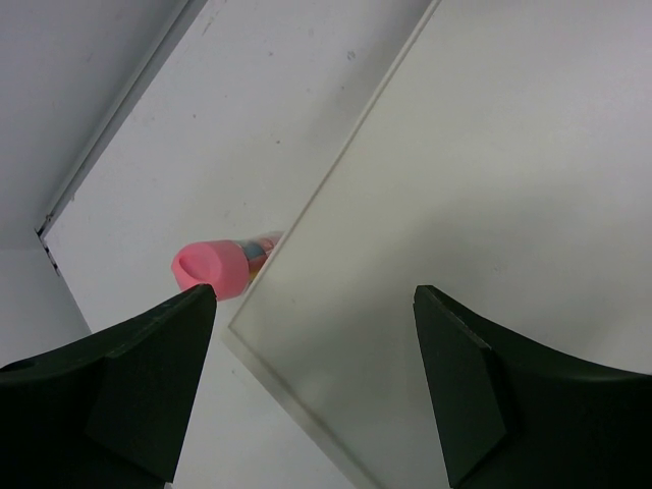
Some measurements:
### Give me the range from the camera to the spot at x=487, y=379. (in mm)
81 millimeters.

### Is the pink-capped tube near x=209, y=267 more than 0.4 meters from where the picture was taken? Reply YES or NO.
NO.

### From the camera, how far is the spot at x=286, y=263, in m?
0.18 meters.

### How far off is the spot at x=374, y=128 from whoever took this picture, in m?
0.16 meters.

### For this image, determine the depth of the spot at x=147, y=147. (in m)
0.44 meters.

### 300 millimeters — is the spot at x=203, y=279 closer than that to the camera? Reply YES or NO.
YES.

